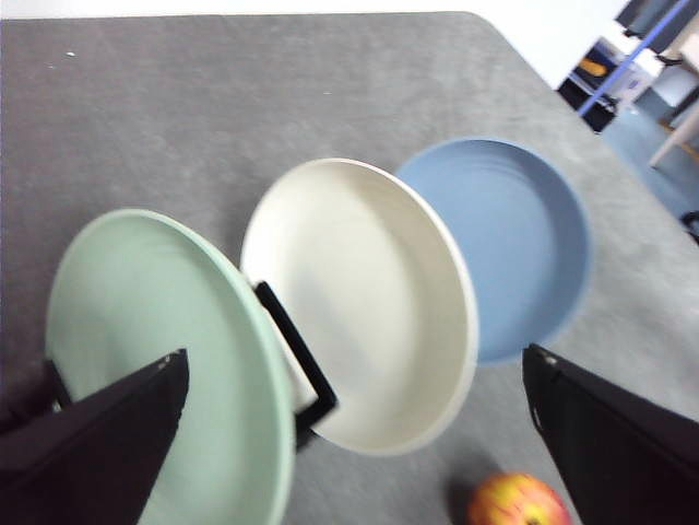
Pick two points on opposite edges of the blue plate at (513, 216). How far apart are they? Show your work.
Actual span ≈ 18.3 cm
Edges: (466, 137), (552, 335)
Apparent span = √((552 − 466)² + (335 − 137)²) = 216 px
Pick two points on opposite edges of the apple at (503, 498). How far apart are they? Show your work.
Actual span ≈ 6.5 cm
Edges: (471, 498), (560, 498)
Apparent span = 560 − 471 = 89 px
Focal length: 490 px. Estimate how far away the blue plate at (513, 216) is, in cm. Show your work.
Depth = focal length × actual span / apparent span = 490 × 18.3 / 216 = 41.5 cm
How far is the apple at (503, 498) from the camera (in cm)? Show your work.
Depth = focal length × actual span / apparent span = 490 × 6.5 / 89 = 35.8 cm
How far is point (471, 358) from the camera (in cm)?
29.1
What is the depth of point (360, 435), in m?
0.35
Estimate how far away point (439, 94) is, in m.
0.73
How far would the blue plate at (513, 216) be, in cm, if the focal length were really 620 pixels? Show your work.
Depth = focal length × actual span / apparent span = 620 × 18.3 / 216 = 52.5 cm
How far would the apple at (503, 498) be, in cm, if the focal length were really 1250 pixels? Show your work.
Depth = focal length × actual span / apparent span = 1250 × 6.5 / 89 = 91.3 cm
